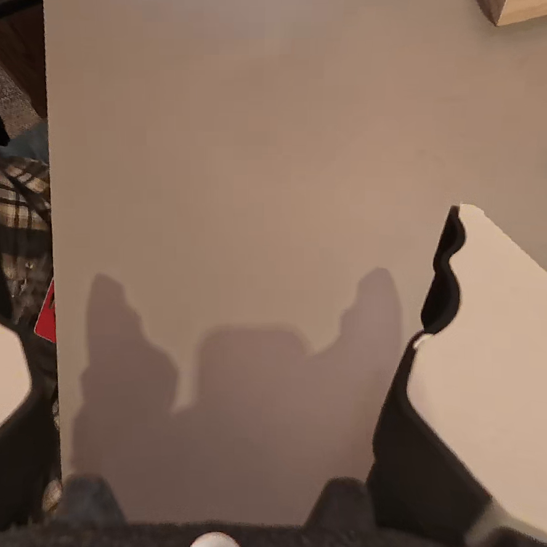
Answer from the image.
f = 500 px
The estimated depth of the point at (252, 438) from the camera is 21.2 centimetres.
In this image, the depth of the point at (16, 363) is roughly 7.3 centimetres.
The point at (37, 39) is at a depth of 79.1 centimetres.
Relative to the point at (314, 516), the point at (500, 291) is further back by 3.6 centimetres.
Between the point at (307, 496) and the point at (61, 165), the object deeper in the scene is the point at (61, 165).
